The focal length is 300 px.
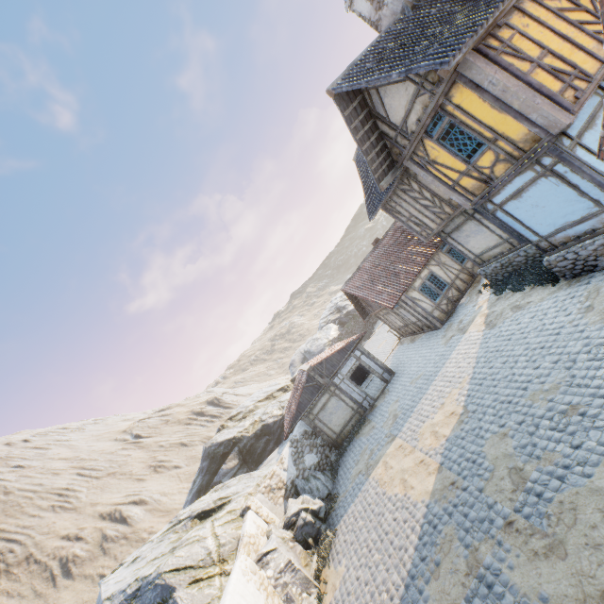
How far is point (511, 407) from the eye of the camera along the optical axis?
851cm

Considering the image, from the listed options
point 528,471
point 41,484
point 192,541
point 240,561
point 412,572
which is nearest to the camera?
point 528,471

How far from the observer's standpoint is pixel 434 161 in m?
10.4

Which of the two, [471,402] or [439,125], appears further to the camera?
[471,402]

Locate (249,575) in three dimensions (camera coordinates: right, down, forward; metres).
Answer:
(-1.68, 8.74, 9.66)

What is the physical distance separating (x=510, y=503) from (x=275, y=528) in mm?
9762

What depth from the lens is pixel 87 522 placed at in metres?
38.7

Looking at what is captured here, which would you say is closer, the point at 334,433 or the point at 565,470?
the point at 565,470

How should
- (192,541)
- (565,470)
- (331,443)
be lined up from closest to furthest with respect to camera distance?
(565,470) < (192,541) < (331,443)

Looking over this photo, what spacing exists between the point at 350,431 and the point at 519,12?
18.7m

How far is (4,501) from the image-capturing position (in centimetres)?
4553

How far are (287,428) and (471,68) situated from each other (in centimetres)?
1766

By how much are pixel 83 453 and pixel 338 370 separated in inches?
2410

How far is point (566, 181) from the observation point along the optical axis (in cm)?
810

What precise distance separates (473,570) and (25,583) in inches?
1971

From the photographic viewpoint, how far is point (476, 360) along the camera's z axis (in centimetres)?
1188

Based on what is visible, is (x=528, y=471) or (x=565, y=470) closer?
(x=565, y=470)

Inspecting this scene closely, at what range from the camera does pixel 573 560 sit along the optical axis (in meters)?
4.98

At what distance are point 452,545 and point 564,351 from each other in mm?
5789

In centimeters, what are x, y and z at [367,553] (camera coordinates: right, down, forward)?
(208, 796, 956)

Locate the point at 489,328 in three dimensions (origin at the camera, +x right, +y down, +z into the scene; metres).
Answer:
(7.86, 1.13, 12.67)

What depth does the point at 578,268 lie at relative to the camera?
9641 mm

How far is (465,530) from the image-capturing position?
7.09 m
